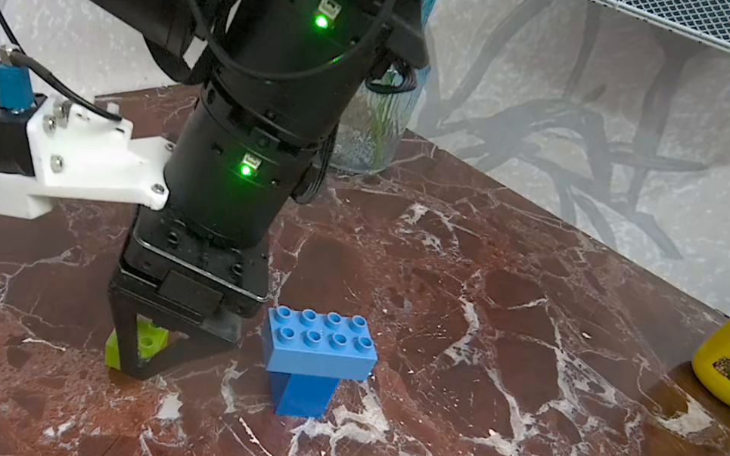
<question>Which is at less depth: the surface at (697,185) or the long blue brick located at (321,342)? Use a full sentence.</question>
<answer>In the comparison between the surface at (697,185) and the long blue brick located at (321,342), the closer to the camera is the long blue brick located at (321,342).</answer>
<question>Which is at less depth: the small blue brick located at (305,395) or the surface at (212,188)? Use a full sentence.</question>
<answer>In the comparison between the small blue brick located at (305,395) and the surface at (212,188), the closer to the camera is the surface at (212,188).</answer>
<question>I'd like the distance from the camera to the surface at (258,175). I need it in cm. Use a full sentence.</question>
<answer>Along the camera's viewing axis, the surface at (258,175) is 21.5 centimeters out.</answer>
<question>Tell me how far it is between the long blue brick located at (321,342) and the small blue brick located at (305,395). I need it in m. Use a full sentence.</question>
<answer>The distance of the long blue brick located at (321,342) from the small blue brick located at (305,395) is about 0.039 meters.</answer>
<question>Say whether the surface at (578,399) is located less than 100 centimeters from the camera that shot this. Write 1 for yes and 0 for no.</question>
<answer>1</answer>
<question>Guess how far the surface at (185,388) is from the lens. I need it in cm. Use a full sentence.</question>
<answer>The z-distance from the camera to the surface at (185,388) is 29.9 centimeters.</answer>
